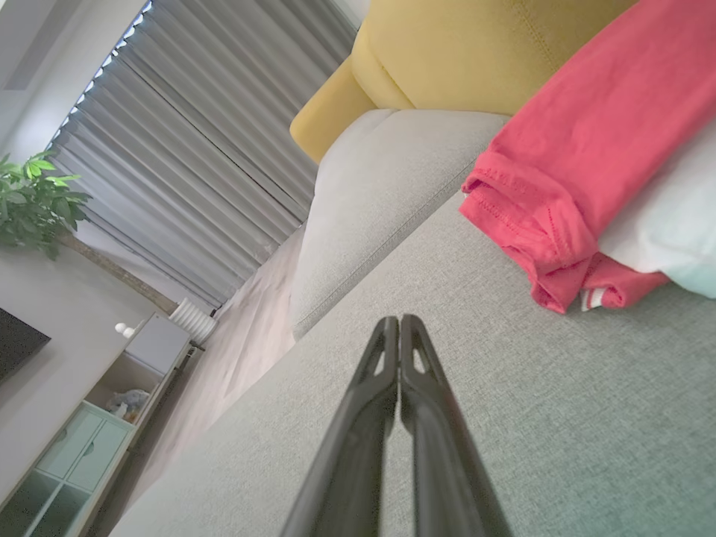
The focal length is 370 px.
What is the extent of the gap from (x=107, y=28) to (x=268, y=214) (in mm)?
1827

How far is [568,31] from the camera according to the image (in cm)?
45.8

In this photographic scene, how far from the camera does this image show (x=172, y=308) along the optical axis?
336.6 cm

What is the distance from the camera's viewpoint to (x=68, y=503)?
5.895ft

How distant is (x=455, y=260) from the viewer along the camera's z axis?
291mm

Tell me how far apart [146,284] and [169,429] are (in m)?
1.503

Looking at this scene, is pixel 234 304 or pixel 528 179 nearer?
pixel 528 179

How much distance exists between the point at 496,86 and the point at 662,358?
608 mm

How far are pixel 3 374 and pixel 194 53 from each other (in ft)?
8.824

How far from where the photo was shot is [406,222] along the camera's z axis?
0.598m

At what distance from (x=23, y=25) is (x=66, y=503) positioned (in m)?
3.002

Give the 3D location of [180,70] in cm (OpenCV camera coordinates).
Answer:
(-145.7, -163.7, 329.5)

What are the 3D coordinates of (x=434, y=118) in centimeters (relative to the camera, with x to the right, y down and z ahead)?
(17.9, -34.7, 86.4)

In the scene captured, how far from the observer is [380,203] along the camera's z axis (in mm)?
673

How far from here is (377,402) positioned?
0.237ft

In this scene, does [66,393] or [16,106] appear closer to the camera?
[66,393]

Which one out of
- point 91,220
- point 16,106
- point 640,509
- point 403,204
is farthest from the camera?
point 91,220

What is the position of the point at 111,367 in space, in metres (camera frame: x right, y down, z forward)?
(-1.645, 0.666, 2.559)

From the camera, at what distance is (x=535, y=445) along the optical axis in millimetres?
147

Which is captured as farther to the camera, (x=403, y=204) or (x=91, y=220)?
(x=91, y=220)

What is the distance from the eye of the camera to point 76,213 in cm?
294.7

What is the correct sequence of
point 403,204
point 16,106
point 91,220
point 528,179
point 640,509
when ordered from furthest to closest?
point 91,220 → point 16,106 → point 403,204 → point 528,179 → point 640,509

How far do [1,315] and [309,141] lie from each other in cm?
225.2
